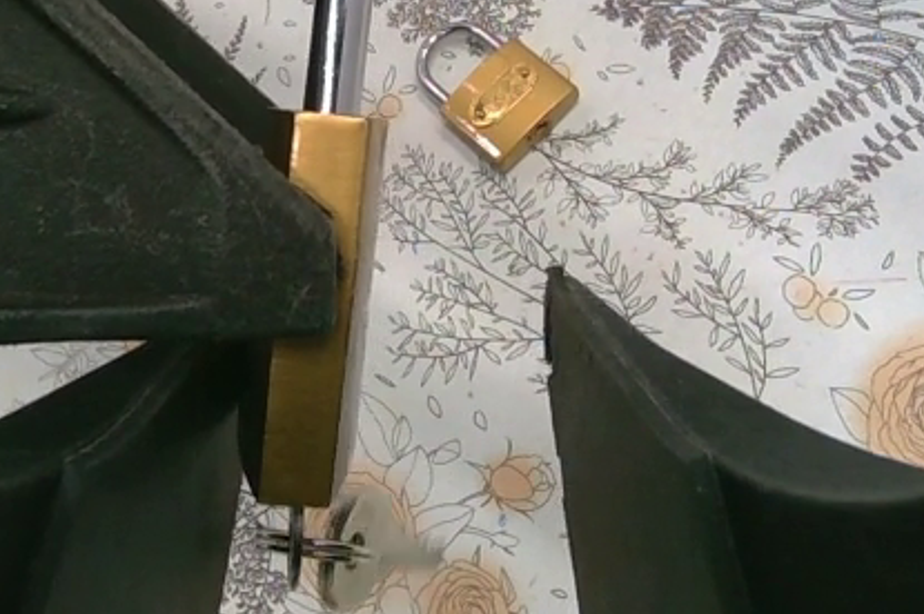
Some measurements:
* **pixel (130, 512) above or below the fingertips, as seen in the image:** below
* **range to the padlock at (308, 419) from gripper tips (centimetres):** 5.3
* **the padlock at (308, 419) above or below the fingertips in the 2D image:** below
